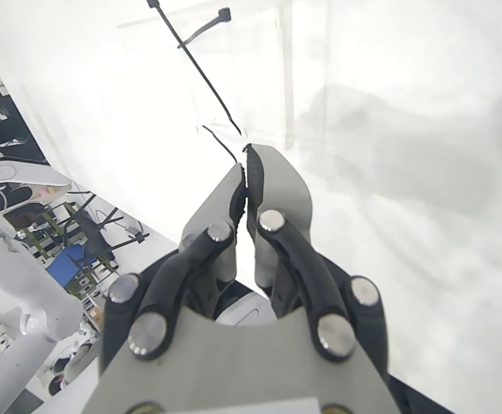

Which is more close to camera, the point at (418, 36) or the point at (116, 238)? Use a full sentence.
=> Of the point at (418, 36) and the point at (116, 238), the shallower in depth is the point at (418, 36).
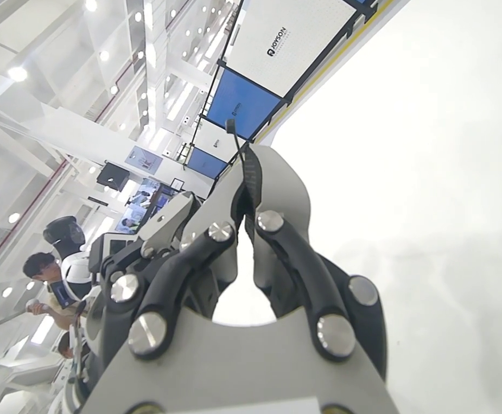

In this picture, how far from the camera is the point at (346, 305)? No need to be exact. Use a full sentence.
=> From where the picture was taken, the point at (346, 305) is about 75mm away.
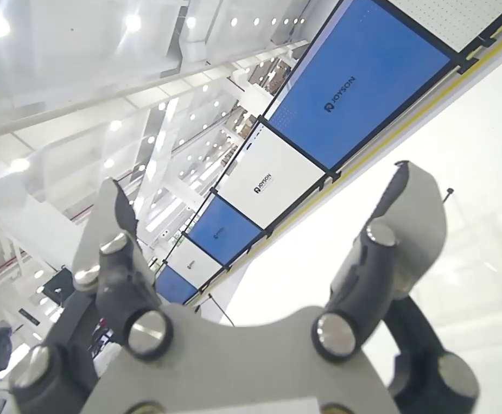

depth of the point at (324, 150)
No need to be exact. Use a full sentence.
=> Measured from the camera, the point at (324, 150) is 2550mm away.
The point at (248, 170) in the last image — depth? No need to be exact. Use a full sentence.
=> The depth at the point at (248, 170) in the last image is 3106mm.
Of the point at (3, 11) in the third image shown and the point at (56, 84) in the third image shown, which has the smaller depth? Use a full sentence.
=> Of the point at (56, 84) in the third image shown and the point at (3, 11) in the third image shown, the one nearer the lens is the point at (3, 11) in the third image shown.
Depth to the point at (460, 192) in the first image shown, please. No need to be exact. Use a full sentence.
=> The point at (460, 192) in the first image shown is at a depth of 122mm.
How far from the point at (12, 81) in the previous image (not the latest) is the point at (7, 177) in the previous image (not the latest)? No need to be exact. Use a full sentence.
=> The straight-line distance between the point at (7, 177) in the previous image (not the latest) and the point at (12, 81) in the previous image (not the latest) is 1904mm.
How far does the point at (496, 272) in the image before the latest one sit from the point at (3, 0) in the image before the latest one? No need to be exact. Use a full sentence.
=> Measured point to point, the point at (3, 0) in the image before the latest one and the point at (496, 272) in the image before the latest one are 5992mm apart.
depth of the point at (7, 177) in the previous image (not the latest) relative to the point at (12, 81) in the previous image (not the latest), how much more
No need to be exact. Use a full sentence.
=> Relative to the camera, the point at (7, 177) in the previous image (not the latest) is deeper than the point at (12, 81) in the previous image (not the latest) by 1026mm.
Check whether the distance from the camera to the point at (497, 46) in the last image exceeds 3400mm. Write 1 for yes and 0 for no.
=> 0
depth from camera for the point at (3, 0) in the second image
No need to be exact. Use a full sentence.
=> The distance from the camera to the point at (3, 0) in the second image is 3251mm.
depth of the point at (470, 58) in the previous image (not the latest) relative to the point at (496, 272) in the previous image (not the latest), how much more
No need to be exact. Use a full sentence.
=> Depth-wise, the point at (470, 58) in the previous image (not the latest) exceeds the point at (496, 272) in the previous image (not the latest) by 54mm.
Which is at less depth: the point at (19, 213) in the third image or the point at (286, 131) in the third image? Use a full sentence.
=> Weighing the point at (19, 213) in the third image against the point at (286, 131) in the third image for camera distance, the nearer is the point at (286, 131) in the third image.
